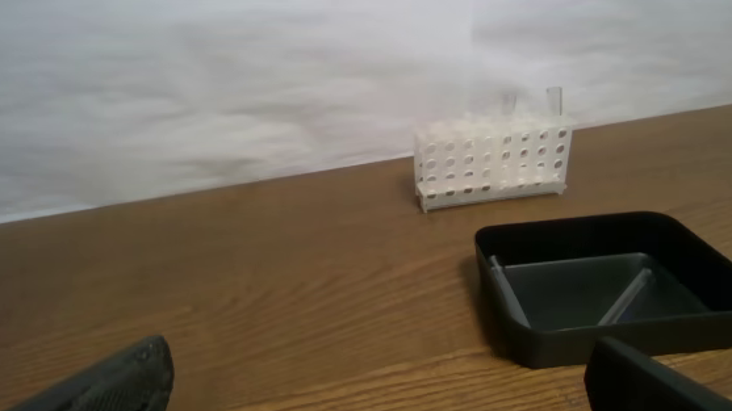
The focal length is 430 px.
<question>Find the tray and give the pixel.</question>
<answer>[701, 264]</answer>
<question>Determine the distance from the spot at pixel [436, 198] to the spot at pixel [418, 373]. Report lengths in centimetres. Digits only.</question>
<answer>23.9</answer>
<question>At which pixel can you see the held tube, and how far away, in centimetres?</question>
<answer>Not in view.</answer>
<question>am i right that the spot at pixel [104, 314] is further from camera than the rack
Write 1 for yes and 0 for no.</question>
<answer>0</answer>
